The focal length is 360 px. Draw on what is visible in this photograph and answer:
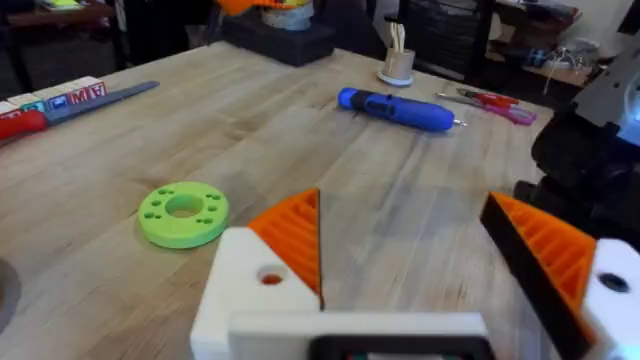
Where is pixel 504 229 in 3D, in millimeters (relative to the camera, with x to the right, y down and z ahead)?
(61, 15, 119)

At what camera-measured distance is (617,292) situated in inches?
3.29

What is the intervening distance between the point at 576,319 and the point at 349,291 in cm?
27.6

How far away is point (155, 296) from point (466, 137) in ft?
1.825

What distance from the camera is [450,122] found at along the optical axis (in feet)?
2.042

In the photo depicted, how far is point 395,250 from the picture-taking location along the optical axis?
1.310ft

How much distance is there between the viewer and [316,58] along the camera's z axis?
0.871m

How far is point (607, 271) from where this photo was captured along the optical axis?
0.290 ft

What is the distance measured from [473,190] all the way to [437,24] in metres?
1.321

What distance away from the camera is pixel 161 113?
570mm

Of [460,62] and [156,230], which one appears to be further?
[460,62]

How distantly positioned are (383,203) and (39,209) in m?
0.382

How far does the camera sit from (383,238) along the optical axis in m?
0.411

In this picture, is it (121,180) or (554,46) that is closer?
(121,180)

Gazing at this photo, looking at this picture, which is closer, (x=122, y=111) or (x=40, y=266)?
(x=40, y=266)

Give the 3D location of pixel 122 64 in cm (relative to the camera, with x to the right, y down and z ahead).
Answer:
(-140.6, -86.1, 262.9)

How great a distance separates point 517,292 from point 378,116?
38.1cm

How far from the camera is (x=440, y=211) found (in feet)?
1.526

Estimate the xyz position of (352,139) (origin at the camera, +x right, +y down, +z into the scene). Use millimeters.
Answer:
(57, -71, 587)

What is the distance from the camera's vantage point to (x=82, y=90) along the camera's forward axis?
0.545 metres

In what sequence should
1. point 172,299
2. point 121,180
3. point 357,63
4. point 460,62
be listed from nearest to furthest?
point 172,299 → point 121,180 → point 357,63 → point 460,62

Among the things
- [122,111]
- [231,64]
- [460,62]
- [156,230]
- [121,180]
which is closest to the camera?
[156,230]

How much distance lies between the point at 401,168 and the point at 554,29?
67.69 inches
